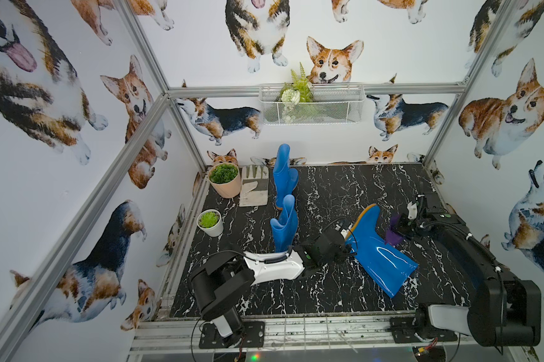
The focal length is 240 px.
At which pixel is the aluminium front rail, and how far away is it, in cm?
(148, 336), 76.0 cm
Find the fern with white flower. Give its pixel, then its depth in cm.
(298, 90), 83.5 cm
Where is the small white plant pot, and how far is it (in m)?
(209, 220), 0.913 m
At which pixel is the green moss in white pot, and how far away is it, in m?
(209, 219), 0.910 m
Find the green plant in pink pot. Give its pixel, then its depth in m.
(220, 174), 1.040 m
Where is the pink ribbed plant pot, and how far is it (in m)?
(225, 178), 1.043 m
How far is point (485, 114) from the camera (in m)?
0.884
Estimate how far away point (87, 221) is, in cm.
55.6
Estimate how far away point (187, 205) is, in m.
1.142
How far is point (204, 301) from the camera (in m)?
0.451
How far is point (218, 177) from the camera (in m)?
1.042
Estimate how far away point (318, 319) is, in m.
0.788
